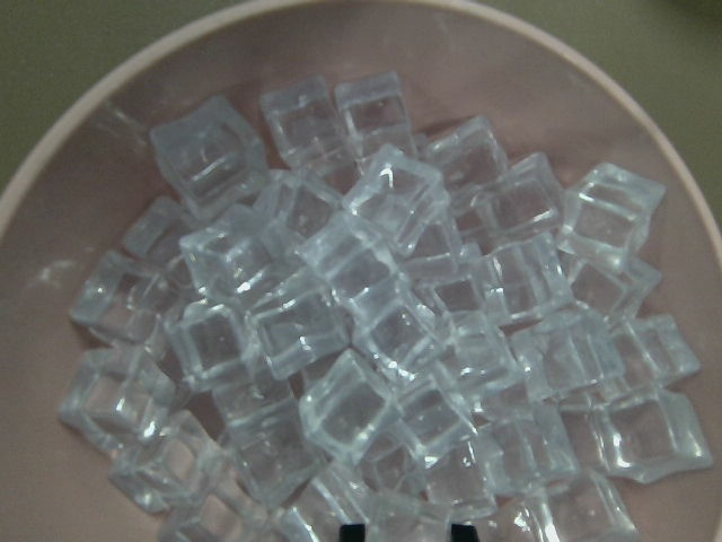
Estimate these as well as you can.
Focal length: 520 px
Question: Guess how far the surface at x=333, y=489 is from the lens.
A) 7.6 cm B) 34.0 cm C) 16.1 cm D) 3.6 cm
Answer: C)

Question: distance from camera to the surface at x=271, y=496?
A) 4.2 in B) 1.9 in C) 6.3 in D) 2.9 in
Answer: C)

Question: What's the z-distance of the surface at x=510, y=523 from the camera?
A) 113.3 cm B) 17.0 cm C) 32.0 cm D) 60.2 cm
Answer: B)

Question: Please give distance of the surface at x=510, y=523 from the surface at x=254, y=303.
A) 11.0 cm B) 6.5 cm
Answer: A)

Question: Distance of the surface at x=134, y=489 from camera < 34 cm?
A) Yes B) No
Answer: A)

